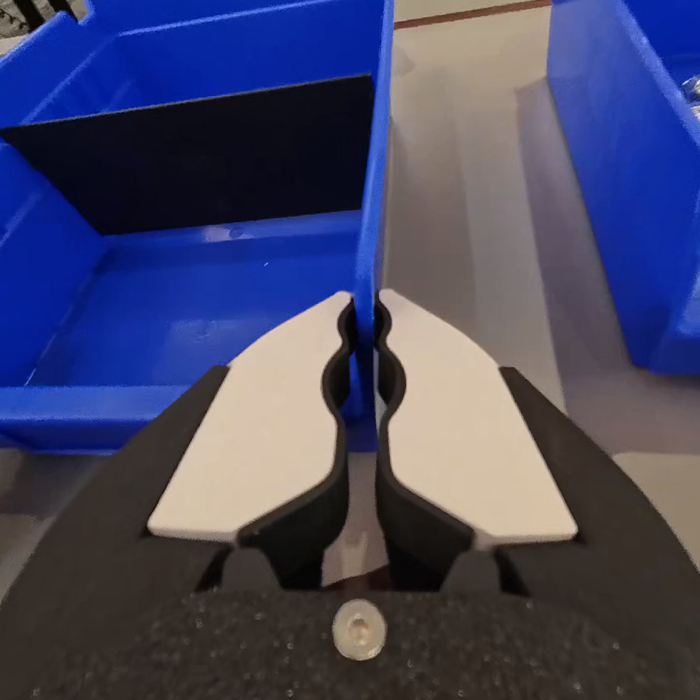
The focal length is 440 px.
depth from camera for point [572, 98]
a: 36cm b: 24cm
=> b
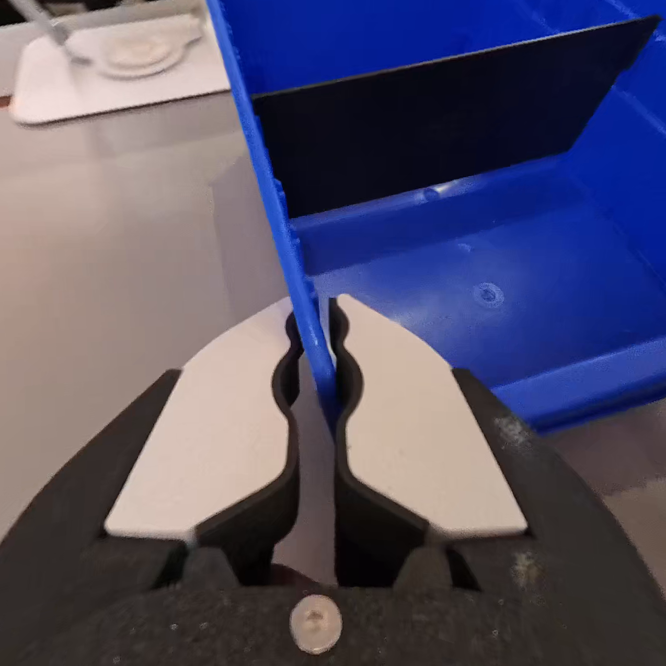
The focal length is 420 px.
depth from camera for point [569, 532]
Roughly is fine.
=> 6cm
